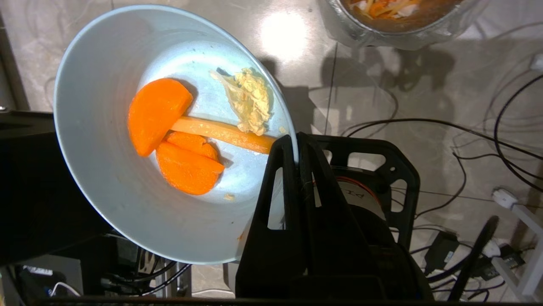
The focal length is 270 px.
measured depth of the spot at pixel column 441, row 185: 0.757 meters
distance the spot at pixel column 501, row 119 to the spot at pixel column 299, row 26: 0.541 meters
measured distance the spot at pixel column 523, row 169 to the spot at pixel column 251, row 33: 0.777 meters
the spot at pixel column 501, row 119 depth: 0.659 meters
further back: the spot at pixel column 428, row 233 or the spot at pixel column 251, row 33: the spot at pixel column 428, row 233
Distance (the spot at pixel column 441, row 185, the spot at pixel column 428, row 233): 0.172 meters
sensor-to-spot at pixel column 40, row 66 distance: 0.847 meters
